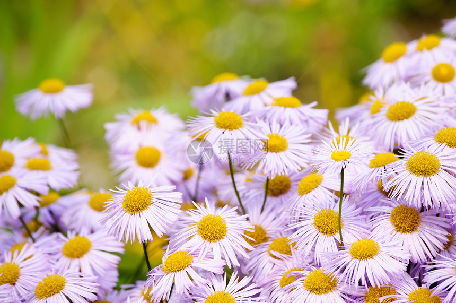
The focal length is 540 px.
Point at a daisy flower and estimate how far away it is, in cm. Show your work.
Position in the image: (368, 261)
Edges: (322, 263), (408, 259)
Span in the image = sqrt((408 - 322)^2 + (263 - 259)^2) = 86 px
True span: about 3.5 cm
Distance = focal length * true span / span in the image = 540 * 3.5 / 86 = 22.0 cm
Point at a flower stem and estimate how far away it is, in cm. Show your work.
Position in the image: (341, 206)
Edges: (340, 244), (342, 167)
Span in the image = sqrt((342 - 340)^2 + (244 - 167)^2) = 77 px
True span: about 3.3 cm
Distance = focal length * true span / span in the image = 540 * 3.3 / 77 = 23.1 cm
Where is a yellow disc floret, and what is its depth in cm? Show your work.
Position in the image: (423, 164)
Edges: (406, 163), (439, 165)
Span in the image = sqrt((439 - 406)^2 + (165 - 163)^2) = 33 px
True span: about 1.4 cm
Distance = focal length * true span / span in the image = 540 * 1.4 / 33 = 22.9 cm
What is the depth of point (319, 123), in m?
0.294
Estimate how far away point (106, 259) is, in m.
0.270
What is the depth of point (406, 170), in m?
0.235
